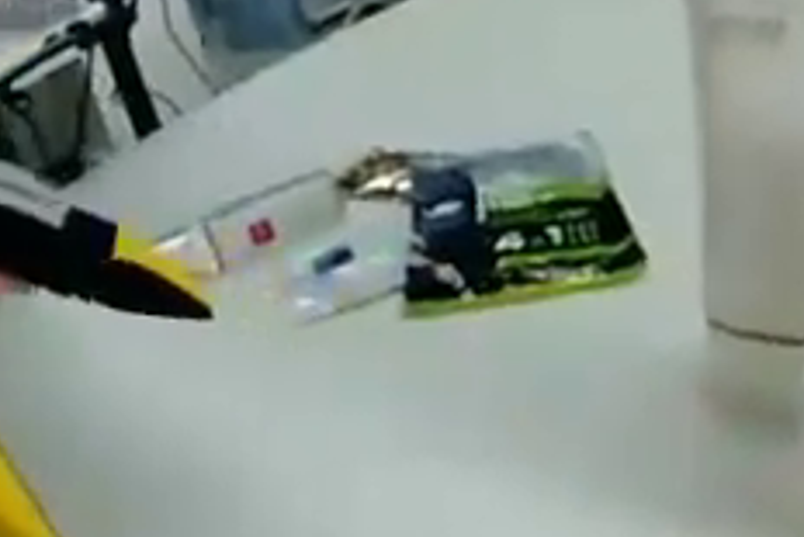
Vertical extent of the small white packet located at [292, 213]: 1 in
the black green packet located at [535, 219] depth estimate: 15 in
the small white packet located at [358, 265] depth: 15 in
